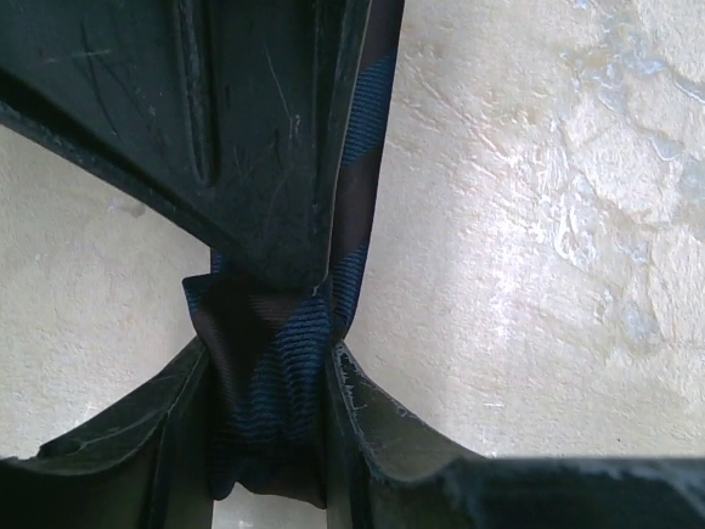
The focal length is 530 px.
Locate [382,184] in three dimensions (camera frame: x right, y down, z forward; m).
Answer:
(0.009, -0.024, 0.159)

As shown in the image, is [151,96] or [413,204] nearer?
[151,96]

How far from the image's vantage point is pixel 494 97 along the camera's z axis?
0.532 feet

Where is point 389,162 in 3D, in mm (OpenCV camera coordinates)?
(11, -31, 159)

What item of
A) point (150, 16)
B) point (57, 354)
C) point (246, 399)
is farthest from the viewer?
point (57, 354)

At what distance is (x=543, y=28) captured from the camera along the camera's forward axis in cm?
16.4

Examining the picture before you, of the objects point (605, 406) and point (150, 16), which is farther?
point (605, 406)

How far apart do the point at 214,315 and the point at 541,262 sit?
9.8 cm

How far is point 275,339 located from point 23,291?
0.09 metres

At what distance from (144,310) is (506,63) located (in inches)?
5.20

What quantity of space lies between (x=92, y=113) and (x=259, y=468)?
0.08 metres

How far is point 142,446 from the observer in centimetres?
7.1

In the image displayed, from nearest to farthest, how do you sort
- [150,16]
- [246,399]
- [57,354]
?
1. [150,16]
2. [246,399]
3. [57,354]

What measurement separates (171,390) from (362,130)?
91 mm

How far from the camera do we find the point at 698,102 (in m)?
0.17

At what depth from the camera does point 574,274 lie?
0.535 ft

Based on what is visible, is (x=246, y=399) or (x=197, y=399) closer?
(x=197, y=399)

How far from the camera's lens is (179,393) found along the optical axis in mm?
94

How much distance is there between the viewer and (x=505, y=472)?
0.111 feet

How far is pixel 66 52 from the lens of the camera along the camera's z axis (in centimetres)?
7.4

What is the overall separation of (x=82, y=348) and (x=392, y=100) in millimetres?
119

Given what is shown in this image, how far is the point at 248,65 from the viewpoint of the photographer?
0.273ft

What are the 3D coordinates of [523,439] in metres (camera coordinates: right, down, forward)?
(0.050, 0.051, 0.160)
